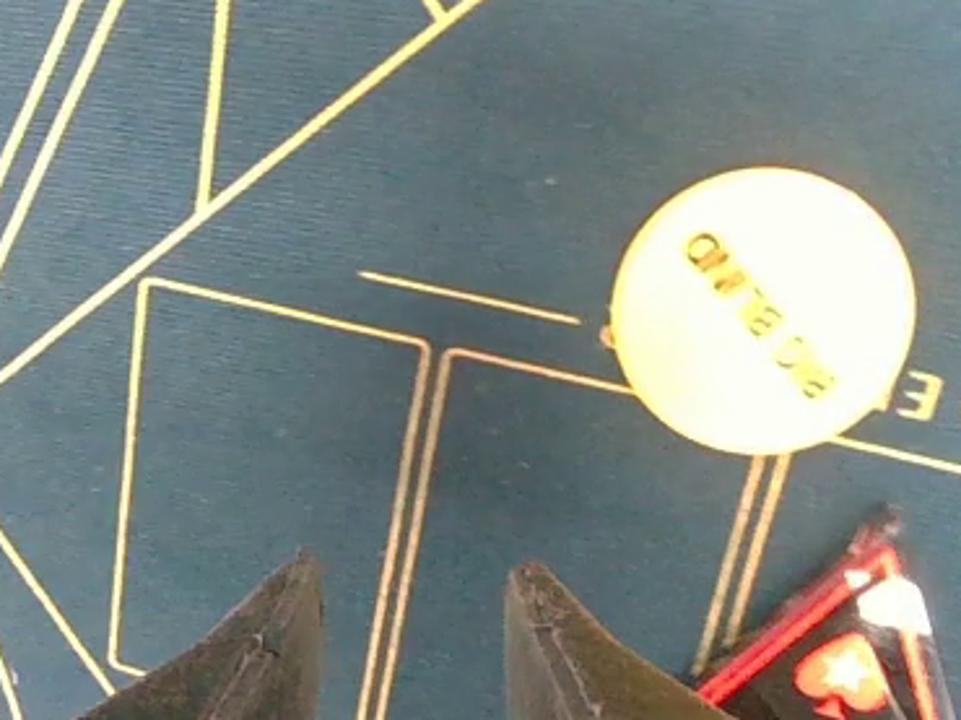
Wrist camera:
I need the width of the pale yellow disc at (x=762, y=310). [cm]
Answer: ~5cm
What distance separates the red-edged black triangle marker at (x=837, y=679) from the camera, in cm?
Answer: ~18cm
